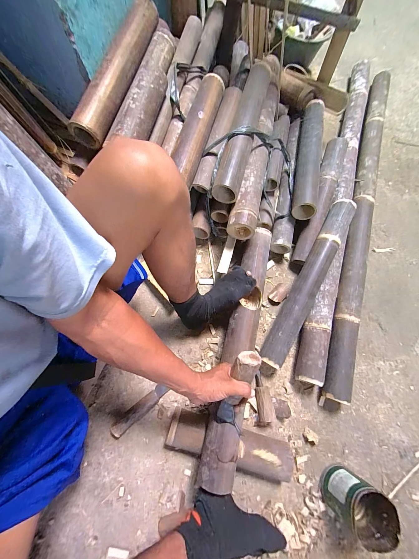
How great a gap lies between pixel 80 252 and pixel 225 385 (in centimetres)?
33.8

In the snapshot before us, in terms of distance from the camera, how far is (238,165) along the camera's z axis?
590mm

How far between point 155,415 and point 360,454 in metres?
0.55

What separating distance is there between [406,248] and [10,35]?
135.5 centimetres

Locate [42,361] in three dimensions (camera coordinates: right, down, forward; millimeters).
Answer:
(-227, 111, 288)

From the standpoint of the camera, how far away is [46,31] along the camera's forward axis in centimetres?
53.9

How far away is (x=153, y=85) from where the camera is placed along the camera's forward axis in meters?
0.57

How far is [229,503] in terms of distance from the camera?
1.461ft

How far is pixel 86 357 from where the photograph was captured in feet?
1.39

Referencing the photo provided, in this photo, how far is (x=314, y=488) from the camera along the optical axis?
52.1 cm

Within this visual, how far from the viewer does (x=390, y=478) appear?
537mm

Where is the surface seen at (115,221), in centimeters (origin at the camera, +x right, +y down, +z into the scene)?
(-12.4, -7.6, 28.0)

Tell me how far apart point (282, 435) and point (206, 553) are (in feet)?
0.92

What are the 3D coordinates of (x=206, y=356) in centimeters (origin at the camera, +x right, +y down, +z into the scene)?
(-0.9, 22.9, 62.8)

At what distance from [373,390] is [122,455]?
27.71 inches

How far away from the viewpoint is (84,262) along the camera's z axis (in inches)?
9.97

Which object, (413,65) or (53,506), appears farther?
(413,65)

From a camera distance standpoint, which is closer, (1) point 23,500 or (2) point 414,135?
(1) point 23,500

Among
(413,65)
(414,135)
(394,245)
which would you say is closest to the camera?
(394,245)

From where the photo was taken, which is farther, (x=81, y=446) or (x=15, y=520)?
(x=81, y=446)

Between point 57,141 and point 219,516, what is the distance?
1101mm

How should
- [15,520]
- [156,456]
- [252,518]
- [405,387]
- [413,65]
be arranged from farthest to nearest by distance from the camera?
[413,65] > [405,387] > [156,456] > [252,518] > [15,520]

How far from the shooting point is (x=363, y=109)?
859mm
